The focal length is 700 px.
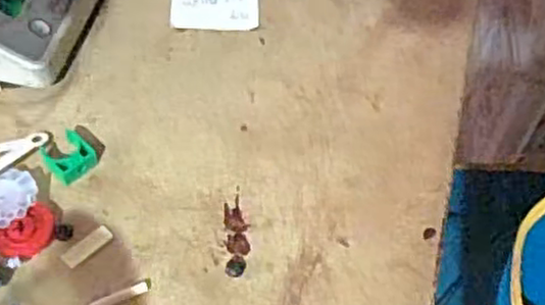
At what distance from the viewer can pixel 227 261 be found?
37.1 cm

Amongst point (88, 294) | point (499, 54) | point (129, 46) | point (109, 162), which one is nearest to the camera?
point (88, 294)

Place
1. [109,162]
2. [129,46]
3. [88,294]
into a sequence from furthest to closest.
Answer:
[129,46]
[109,162]
[88,294]

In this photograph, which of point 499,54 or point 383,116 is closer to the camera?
point 383,116

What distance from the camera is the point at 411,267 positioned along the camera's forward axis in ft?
1.229

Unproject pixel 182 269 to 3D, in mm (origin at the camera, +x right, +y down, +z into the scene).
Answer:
(-47, 61, 367)

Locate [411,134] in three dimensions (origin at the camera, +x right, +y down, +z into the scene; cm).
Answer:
(8.4, -1.1, 42.6)

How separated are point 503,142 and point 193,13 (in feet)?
1.410

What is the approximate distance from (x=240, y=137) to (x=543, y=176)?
255 mm

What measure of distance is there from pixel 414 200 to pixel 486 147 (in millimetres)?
425

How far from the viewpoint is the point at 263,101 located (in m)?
0.434

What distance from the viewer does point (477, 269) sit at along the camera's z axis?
0.505 meters

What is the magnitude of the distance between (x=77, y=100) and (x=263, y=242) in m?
0.148

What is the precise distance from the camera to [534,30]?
0.729 m

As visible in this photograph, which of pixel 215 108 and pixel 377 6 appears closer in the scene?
pixel 215 108

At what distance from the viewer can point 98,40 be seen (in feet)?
1.470

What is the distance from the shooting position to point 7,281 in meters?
0.354

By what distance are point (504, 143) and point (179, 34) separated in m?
0.438

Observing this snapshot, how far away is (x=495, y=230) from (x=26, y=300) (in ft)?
1.079

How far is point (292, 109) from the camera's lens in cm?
43.3

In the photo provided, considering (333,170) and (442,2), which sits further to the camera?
(442,2)

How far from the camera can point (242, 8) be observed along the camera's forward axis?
0.475 m

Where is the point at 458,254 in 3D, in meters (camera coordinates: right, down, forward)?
(0.134, 0.073, 0.512)
